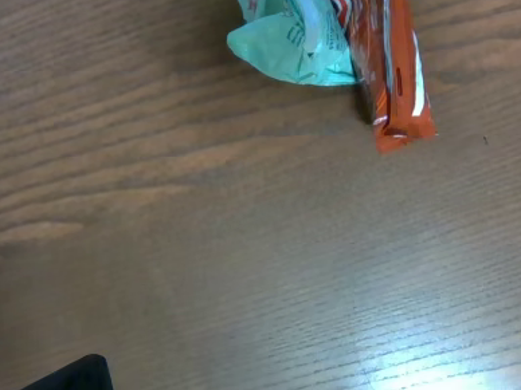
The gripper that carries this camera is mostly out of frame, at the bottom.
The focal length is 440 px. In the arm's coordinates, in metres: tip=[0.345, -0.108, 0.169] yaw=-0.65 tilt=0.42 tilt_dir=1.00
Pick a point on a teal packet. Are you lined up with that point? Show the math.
Teal packet: at (289, 40)
Where the gripper would land: (322, 270)
Gap right in the picture ≈ -0.017 m
Gap up in the picture ≈ 0.125 m
Picture right, in the arm's axes = (cos(yaw), sin(yaw)) = (cos(-0.65), sin(-0.65)) = (0.796, -0.605)
Picture up, in the arm's axes = (-sin(yaw), cos(yaw)) = (0.605, 0.796)
Move = gap right * picture right + gap up * picture up = -0.017 * (0.796, -0.605) + 0.125 * (0.605, 0.796) = (0.062, 0.110) m
Goal = tip + move = (0.345, -0.108) + (0.062, 0.110) = (0.407, 0.002) m
Distance to move = sqrt(0.062^2 + 0.110^2) = 0.126 m
Lined up (within 0.02 m)? 0.126 >= 0.02, so no
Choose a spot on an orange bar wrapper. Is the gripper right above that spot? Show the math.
Orange bar wrapper: at (372, 7)
Where the gripper would land: (322, 270)
Gap right in the picture ≈ 0.026 m
Gap up in the picture ≈ 0.148 m
Picture right, in the arm's axes = (cos(yaw), sin(yaw)) = (cos(-0.65), sin(-0.65)) = (0.796, -0.605)
Picture up, in the arm's axes = (-sin(yaw), cos(yaw)) = (0.605, 0.796)
Move = gap right * picture right + gap up * picture up = 0.026 * (0.796, -0.605) + 0.148 * (0.605, 0.796) = (0.110, 0.102) m
Goal = tip + move = (0.345, -0.108) + (0.110, 0.102) = (0.455, -0.006) m
Distance to move = sqrt(0.110^2 + 0.102^2) = 0.150 m
Lined up (within 0.02 m)? 0.150 >= 0.02, so no
